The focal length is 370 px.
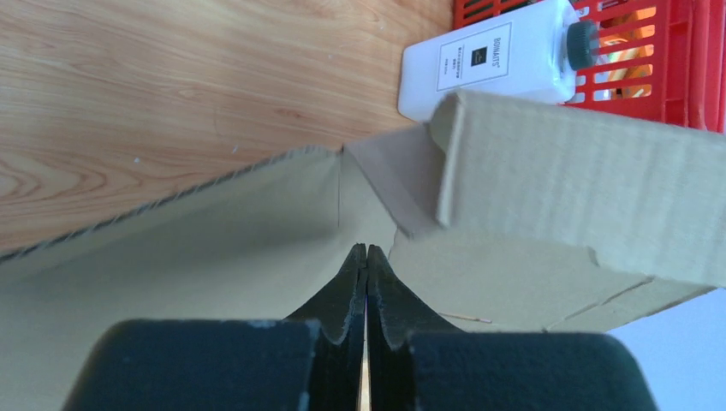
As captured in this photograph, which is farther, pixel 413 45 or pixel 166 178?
pixel 413 45

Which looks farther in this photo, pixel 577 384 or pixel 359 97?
pixel 359 97

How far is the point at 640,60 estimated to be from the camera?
296 millimetres

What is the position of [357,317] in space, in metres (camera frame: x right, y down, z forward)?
(-0.003, 0.023, 0.079)

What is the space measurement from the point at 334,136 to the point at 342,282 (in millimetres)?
249

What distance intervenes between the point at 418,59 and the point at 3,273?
1.149ft

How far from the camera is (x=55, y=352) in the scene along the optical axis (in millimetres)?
183

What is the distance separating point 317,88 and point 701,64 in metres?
0.287

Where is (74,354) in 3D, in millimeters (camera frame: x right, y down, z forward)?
(-151, 75, 187)

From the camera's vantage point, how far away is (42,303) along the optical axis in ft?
0.571

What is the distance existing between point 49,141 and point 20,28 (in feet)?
0.187

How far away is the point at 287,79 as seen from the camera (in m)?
0.298

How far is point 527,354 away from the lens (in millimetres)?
32

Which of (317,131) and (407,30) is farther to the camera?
(407,30)

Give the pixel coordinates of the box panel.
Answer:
[214,248]

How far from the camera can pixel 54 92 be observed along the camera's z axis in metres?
0.197

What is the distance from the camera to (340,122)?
339 mm

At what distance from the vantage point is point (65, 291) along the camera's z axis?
17.6cm
